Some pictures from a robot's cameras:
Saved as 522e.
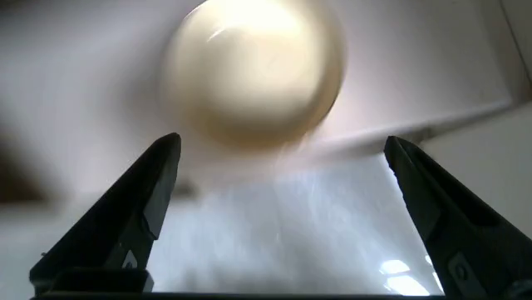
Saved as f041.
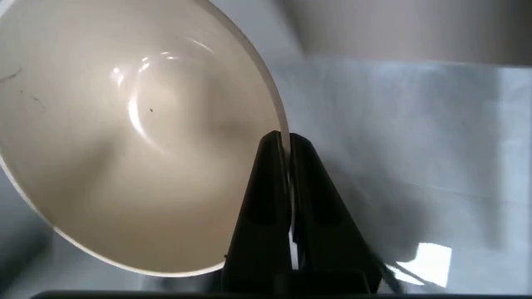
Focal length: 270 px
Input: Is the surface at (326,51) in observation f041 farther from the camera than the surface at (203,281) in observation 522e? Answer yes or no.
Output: No
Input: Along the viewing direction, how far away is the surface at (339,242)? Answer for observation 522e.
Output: 25.1 inches
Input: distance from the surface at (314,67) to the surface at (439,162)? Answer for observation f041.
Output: 14.7 inches
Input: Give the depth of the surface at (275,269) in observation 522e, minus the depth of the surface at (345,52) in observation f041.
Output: 3.5 inches
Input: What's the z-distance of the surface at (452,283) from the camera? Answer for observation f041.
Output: 24.5 inches
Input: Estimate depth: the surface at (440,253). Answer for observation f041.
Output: 24.7 inches
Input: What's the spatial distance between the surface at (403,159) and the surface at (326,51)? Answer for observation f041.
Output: 12.4 inches
